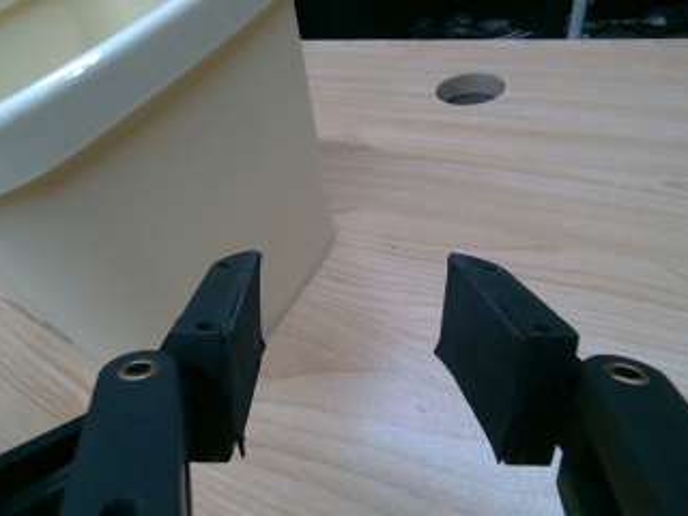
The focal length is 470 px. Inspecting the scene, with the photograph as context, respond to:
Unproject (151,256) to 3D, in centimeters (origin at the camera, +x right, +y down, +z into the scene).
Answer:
(-6.5, 0.0, 15.4)

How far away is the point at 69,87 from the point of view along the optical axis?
0.110 m

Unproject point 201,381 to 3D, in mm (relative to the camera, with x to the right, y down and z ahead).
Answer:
(-22, 19, 71)

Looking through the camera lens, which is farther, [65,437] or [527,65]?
[527,65]

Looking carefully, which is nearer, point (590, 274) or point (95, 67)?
point (95, 67)

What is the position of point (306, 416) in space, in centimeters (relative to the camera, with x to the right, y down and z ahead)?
(-1.6, 6.7, 19.7)

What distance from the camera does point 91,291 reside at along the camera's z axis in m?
0.143

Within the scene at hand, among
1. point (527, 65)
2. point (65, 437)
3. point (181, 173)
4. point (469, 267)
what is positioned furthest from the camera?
point (527, 65)

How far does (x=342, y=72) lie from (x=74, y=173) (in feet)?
1.114

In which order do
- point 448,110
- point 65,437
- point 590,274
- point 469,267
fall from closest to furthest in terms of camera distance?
point 65,437 → point 469,267 → point 590,274 → point 448,110

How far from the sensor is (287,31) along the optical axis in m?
0.183

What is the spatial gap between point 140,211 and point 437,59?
1.100 ft

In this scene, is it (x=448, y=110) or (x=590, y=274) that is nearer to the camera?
(x=590, y=274)

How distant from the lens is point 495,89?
37.1 cm

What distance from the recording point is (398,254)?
0.826ft

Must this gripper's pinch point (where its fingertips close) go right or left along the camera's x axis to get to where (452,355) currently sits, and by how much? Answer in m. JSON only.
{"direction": "right", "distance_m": 0.021}

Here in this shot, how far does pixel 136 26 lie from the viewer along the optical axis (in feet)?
0.403

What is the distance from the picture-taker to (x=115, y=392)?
0.198 feet

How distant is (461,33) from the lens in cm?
190.1

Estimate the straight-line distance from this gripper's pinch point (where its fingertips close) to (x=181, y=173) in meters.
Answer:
0.077

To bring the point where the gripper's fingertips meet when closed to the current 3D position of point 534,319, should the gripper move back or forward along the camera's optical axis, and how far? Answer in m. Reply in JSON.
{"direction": "back", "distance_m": 0.038}

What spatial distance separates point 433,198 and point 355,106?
0.134m

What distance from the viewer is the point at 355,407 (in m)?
0.196

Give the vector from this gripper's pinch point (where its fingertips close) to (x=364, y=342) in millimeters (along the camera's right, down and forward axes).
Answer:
(8, 33, 104)

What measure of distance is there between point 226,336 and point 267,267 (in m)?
0.145

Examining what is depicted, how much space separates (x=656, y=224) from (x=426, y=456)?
0.536 ft

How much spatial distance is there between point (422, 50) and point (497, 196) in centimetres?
21.5
